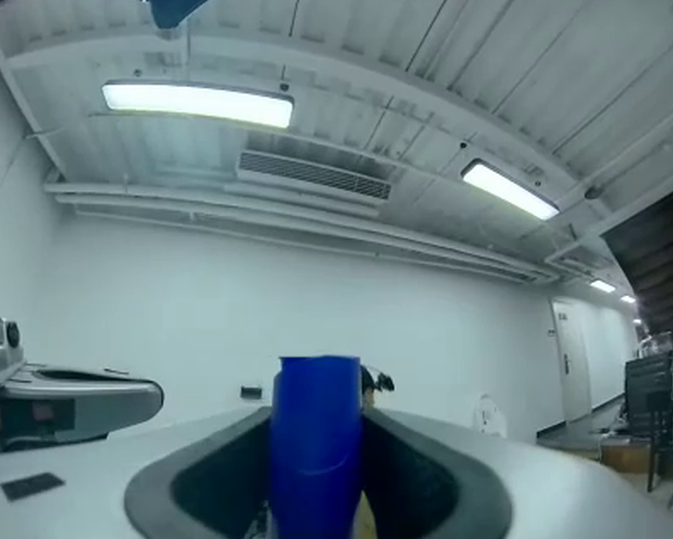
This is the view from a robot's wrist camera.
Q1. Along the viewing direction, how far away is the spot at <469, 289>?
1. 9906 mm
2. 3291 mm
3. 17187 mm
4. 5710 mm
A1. 2

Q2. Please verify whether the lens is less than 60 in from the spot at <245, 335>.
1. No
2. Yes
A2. 1

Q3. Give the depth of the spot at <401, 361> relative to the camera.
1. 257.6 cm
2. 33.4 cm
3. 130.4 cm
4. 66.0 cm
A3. 1

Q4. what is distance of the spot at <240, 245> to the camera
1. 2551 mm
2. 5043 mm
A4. 1

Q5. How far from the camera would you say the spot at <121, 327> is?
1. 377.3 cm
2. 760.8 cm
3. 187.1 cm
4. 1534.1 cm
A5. 3

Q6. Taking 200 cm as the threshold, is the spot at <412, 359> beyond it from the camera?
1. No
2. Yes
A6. 2

